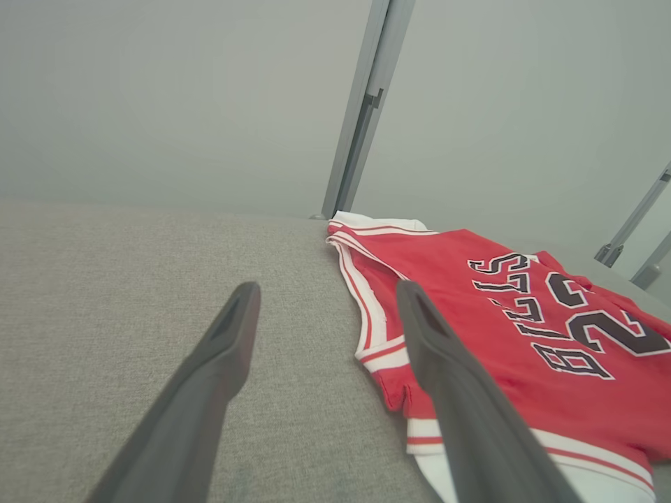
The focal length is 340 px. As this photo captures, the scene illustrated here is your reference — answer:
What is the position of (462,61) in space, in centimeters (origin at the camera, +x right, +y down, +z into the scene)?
(23.6, -35.4, 64.6)

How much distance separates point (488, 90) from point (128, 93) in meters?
0.65

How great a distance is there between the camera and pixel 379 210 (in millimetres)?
784

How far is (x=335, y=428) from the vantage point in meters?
0.18

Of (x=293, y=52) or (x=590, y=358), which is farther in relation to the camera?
(x=293, y=52)

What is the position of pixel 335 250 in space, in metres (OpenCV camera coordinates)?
(0.000, -0.001, 0.352)

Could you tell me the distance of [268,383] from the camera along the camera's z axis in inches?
7.62

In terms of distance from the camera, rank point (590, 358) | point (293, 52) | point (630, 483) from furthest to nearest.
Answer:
point (293, 52) → point (590, 358) → point (630, 483)

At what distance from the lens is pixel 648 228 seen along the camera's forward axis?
3.393ft

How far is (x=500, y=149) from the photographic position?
30.70 inches

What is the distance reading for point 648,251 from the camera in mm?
1026

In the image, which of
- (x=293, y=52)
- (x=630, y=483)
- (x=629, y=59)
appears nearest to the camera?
(x=630, y=483)

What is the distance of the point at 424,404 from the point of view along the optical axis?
18.5cm

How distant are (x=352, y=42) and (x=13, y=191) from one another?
1.948 ft

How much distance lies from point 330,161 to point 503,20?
39.9 cm

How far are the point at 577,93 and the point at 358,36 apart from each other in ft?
1.73

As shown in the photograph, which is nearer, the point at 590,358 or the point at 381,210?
the point at 590,358

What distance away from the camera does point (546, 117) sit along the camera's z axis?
766 millimetres

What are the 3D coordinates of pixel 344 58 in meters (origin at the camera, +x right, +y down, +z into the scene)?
(0.016, -0.323, 0.584)

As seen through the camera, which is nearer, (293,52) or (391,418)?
(391,418)

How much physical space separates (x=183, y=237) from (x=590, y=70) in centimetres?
88.5

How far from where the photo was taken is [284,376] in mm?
201

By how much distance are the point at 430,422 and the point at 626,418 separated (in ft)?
0.52
